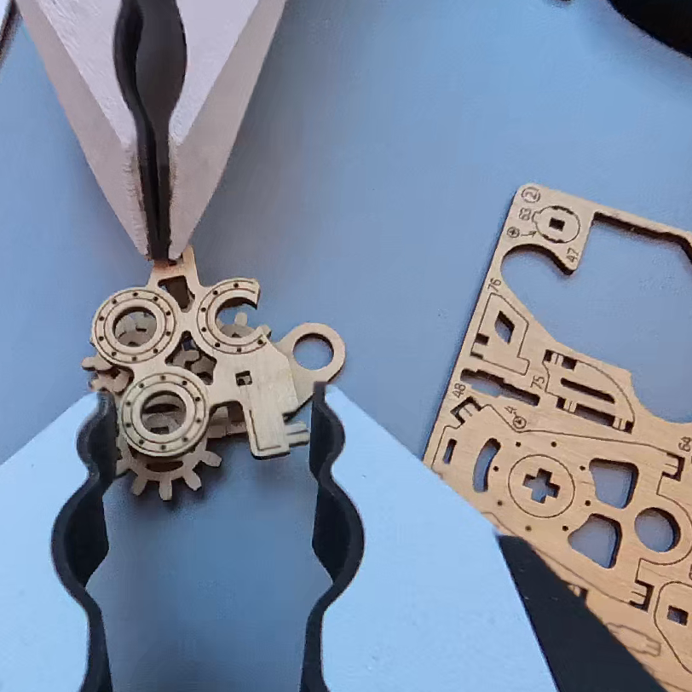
<question>Checking: how far is pixel column 110, row 456 from pixel column 196, row 338? (Unit: mm)</question>
<answer>about 40 millimetres</answer>
<question>how much deeper in the frame is pixel column 476, row 356 than pixel column 585, row 677
(Unit: mm)</question>
<answer>about 108 millimetres</answer>
<question>For this image, is pixel column 635, row 14 less than 500 millimetres away from the camera? Write 1 for yes and 0 for no.</question>
<answer>1</answer>
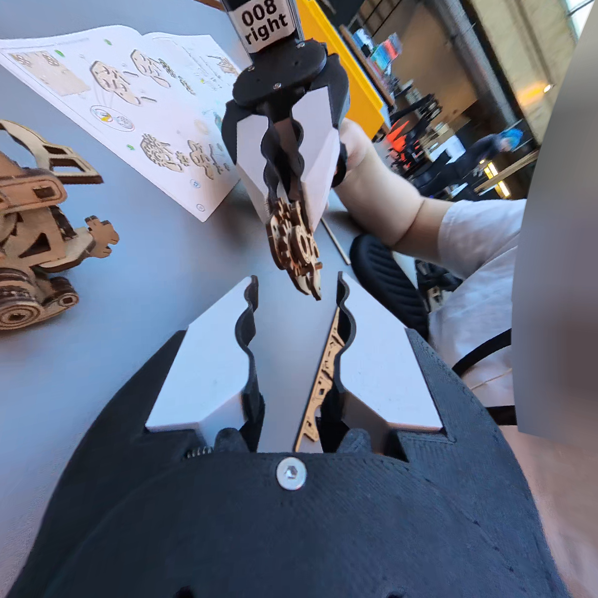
<question>Checking: how far is pixel column 29, row 48 from the grey worktop seen at column 155, row 275? (Unit: mm)</question>
<answer>about 161 millimetres</answer>
<question>how much deeper in the frame is the grey worktop seen at column 155, row 275 than the half-built wooden model seen at column 29, row 233
(Unit: mm)</question>
<answer>about 66 millimetres</answer>
<question>For this image, is pixel column 29, row 48 less than 300 millimetres away from the camera? Write 1 for yes and 0 for no.</question>
<answer>1</answer>
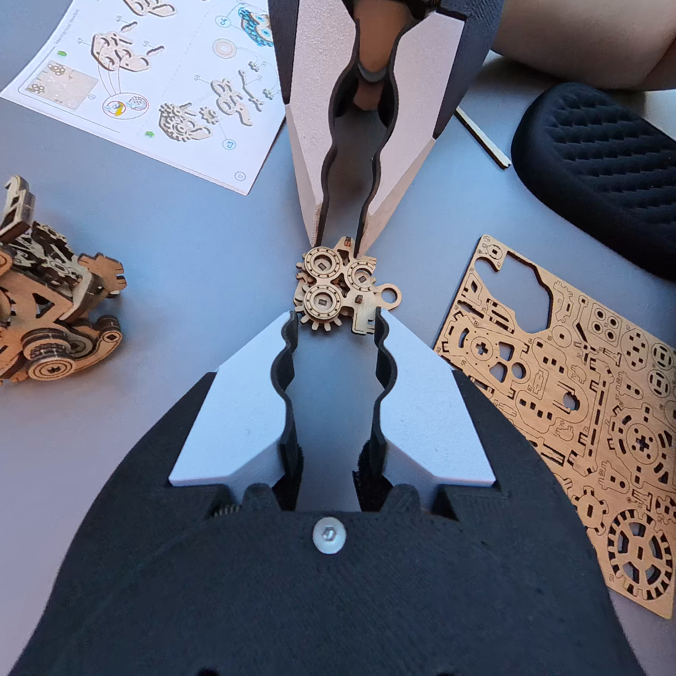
<question>Checking: how far is the small wooden gear assembly seen at column 336, row 289 from the black padded cushion seen at column 603, row 164? (Unit: mm)</question>
<answer>about 238 millimetres</answer>
<question>how much deeper in the frame is pixel column 242, row 146 than the partly built wooden model seen at column 47, row 292
(Unit: mm)</question>
<answer>about 77 millimetres</answer>
<question>For this image, is the instruction booklet seen at column 146, row 91 less than 300 millimetres away from the camera? Write 1 for yes and 0 for no.</question>
<answer>1</answer>
